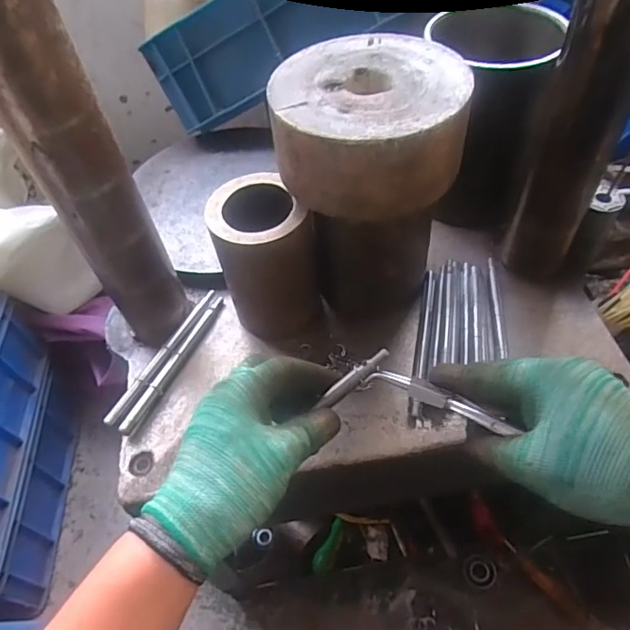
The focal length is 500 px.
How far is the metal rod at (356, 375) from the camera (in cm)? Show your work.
Opposite edges: (315, 410), (387, 350)
Actual size ≈ 6.5 cm
Size in pixels = √((387 − 315)² + (410 − 350)²) = 94 px
Depth = focal length × actual size / size in pixels = 500 × 6.5 / 94 = 34.6 cm
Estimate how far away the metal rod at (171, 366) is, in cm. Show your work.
Opposite edges: (223, 298), (123, 435)
Actual size ≈ 16.3 cm
Size in pixels = √((223 − 123)² + (435 − 298)²) = 170 px
Depth = focal length × actual size / size in pixels = 500 × 16.3 / 170 = 47.9 cm
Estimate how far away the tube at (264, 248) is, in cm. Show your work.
Opposite edges: (244, 176), (300, 339)
Actual size ≈ 16.0 cm
Size in pixels = √((300 − 244)² + (339 − 176)²) = 172 px
Depth = focal length × actual size / size in pixels = 500 × 16.0 / 172 = 46.5 cm
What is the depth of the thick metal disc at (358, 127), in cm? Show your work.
Opposite edges: (270, 127), (467, 127)
Actual size ≈ 15.2 cm
Size in pixels = 467 − 270 = 197 px
Depth = focal length × actual size / size in pixels = 500 × 15.2 / 197 = 38.6 cm
